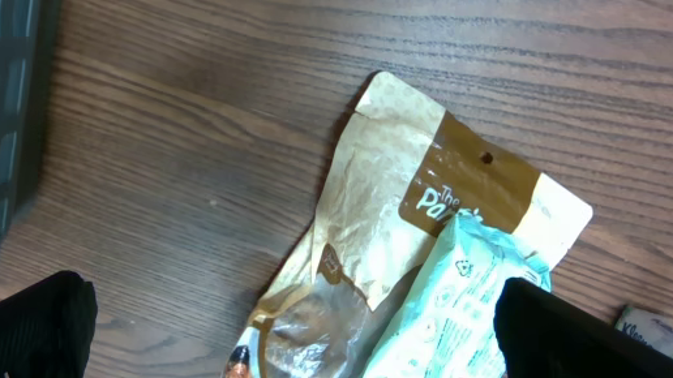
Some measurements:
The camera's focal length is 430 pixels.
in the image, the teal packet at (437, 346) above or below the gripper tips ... below
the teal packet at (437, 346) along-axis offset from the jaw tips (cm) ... 7.7
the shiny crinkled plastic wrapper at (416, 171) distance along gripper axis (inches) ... 4.8
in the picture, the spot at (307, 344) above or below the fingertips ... below
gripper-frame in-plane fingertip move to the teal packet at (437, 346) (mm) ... right by 76; down by 113
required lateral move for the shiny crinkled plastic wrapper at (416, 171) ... right
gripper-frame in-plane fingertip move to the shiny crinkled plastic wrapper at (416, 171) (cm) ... right by 6.6; down by 3.6
